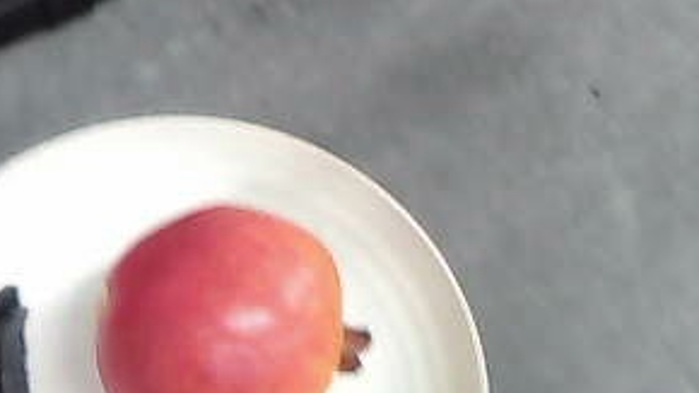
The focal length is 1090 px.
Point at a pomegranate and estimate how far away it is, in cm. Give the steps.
Location: (222, 338)
Edge pixels: (104, 387), (339, 276)
Span in the image = sqrt((339 - 104)^2 + (387 - 276)^2) = 260 px
Physical span ≈ 8.1 cm
Distance = focal length * physical span / span in the image = 1090 * 8.1 / 260 = 34.0 cm
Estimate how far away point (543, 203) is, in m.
0.485
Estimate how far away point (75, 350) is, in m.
0.386
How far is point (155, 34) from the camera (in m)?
0.495
